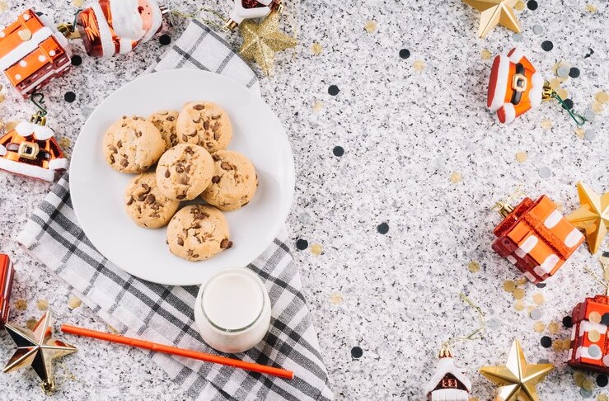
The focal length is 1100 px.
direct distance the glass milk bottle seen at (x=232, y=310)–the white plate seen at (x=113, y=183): 15.5 centimetres
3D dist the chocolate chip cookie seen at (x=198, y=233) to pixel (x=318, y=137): 15.5 centimetres
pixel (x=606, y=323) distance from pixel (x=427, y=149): 22.4 centimetres
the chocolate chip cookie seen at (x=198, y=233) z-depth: 93.9 centimetres
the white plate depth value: 96.6 centimetres
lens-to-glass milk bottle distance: 93.6 centimetres
